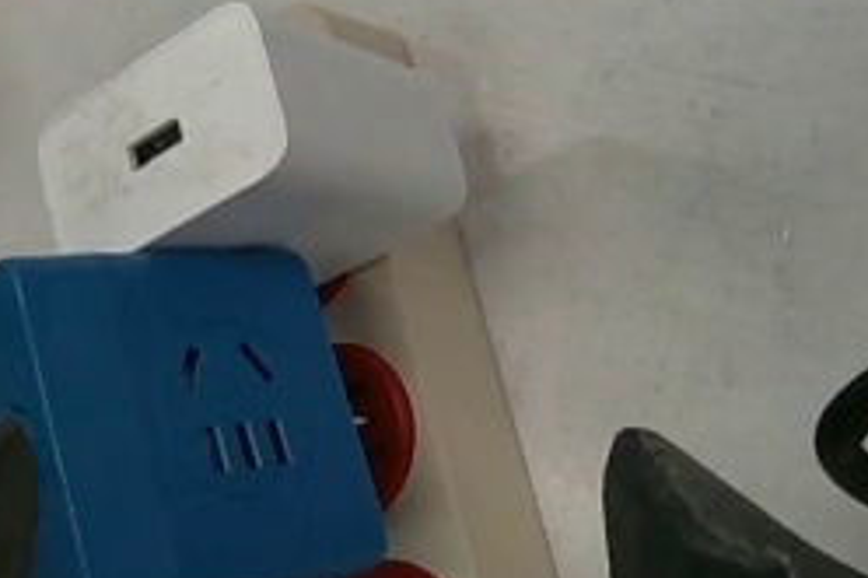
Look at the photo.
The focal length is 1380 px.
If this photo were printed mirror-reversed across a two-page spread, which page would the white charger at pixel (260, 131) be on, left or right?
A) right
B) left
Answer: A
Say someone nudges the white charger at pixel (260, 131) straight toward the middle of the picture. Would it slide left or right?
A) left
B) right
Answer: B
